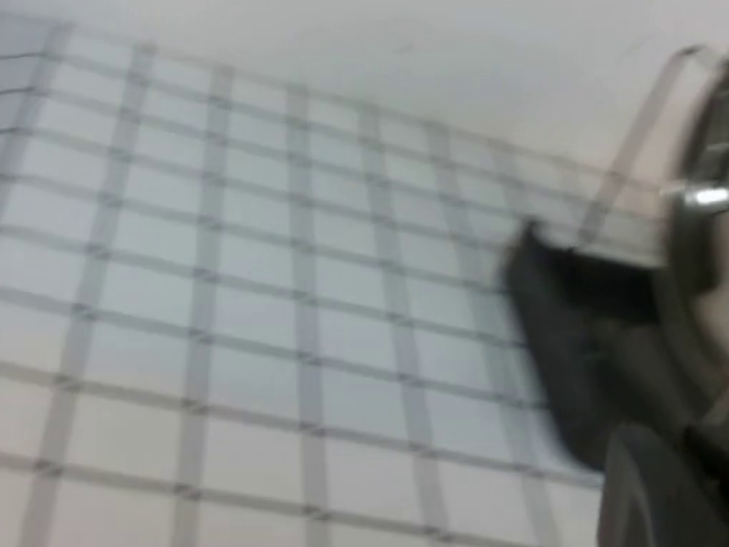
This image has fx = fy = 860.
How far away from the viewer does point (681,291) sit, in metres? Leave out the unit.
0.457
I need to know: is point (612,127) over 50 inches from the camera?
No
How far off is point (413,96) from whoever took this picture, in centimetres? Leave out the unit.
60.9
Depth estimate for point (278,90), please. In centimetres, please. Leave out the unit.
59.1
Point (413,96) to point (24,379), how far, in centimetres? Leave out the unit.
35.0
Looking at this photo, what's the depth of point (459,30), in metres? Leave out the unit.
0.576
